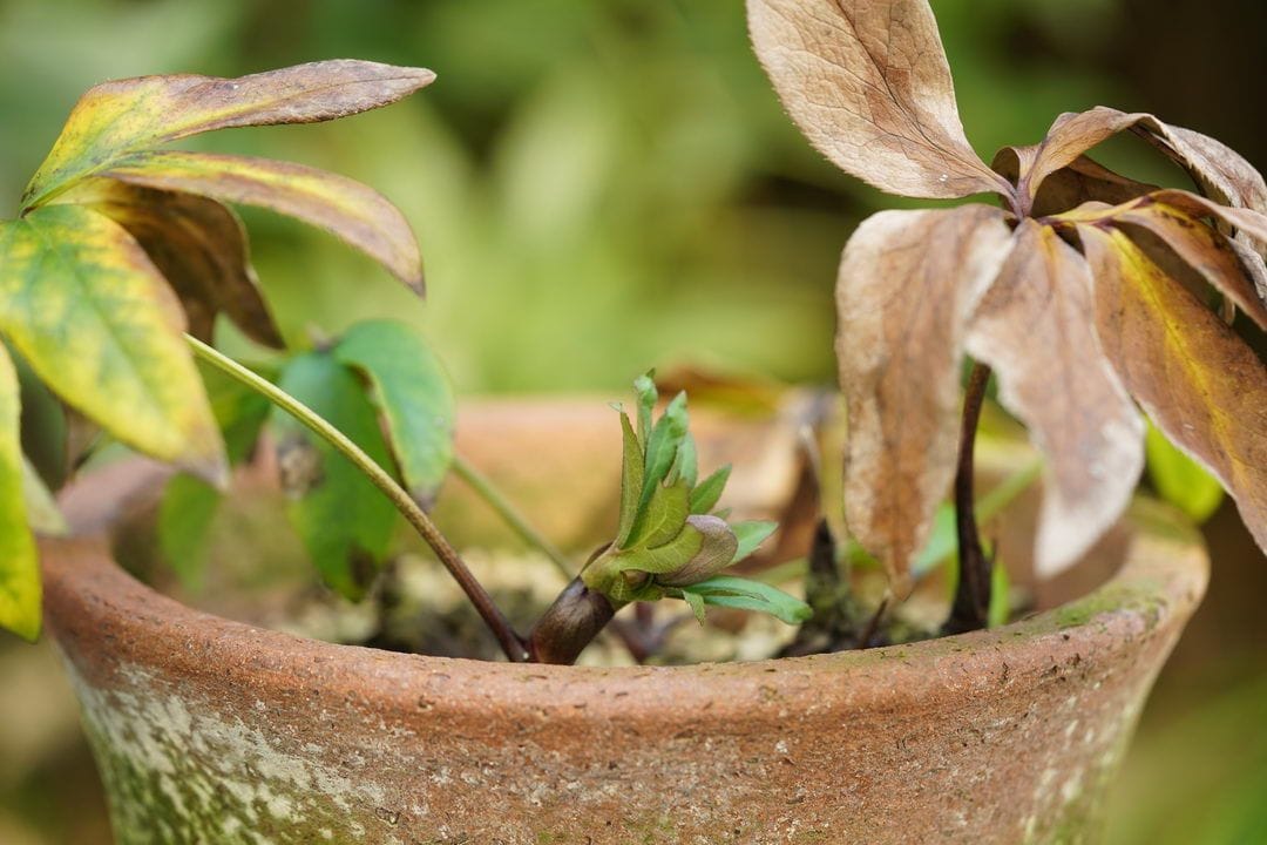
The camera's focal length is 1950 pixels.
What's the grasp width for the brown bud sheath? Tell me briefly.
About 1.0 cm, judging by the image.
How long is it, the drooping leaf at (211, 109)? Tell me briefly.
7.4 cm, roughly.
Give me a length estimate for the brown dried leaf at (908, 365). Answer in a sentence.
That's around 6.0 cm.
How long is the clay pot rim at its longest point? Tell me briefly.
Approximately 19.6 cm.
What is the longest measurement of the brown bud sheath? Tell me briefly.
close to 1.8 cm
